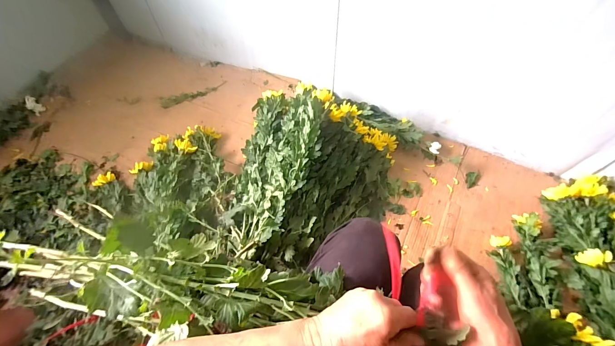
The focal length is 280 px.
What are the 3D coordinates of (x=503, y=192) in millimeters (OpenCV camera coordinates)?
(680, 69, 965)

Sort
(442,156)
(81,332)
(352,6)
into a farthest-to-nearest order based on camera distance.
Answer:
(442,156)
(352,6)
(81,332)

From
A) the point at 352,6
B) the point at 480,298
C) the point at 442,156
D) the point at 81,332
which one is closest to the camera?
the point at 480,298

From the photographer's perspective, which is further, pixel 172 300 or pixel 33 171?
pixel 33 171

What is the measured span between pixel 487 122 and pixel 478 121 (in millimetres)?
28

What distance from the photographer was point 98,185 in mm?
940

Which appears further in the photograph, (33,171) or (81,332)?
(33,171)

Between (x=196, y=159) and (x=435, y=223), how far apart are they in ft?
2.75

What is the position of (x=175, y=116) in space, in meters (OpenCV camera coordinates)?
(-0.558, -0.238, 1.171)

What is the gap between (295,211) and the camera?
0.79 m

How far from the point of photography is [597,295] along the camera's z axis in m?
0.72

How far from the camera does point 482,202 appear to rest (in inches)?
37.37

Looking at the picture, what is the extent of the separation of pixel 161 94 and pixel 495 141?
1379 mm

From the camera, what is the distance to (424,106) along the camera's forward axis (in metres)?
1.07

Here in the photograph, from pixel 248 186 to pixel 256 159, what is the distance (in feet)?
0.34

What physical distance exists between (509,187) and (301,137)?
75.7 cm

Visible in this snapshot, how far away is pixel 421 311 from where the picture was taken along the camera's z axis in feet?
1.01

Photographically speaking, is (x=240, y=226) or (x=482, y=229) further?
(x=482, y=229)

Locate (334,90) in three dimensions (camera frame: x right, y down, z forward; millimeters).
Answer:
(116, -347, 1172)

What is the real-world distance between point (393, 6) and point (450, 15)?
173mm

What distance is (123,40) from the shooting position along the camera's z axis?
159.5 centimetres

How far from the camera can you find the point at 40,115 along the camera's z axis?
121.7 cm

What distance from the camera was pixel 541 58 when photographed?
30.82 inches
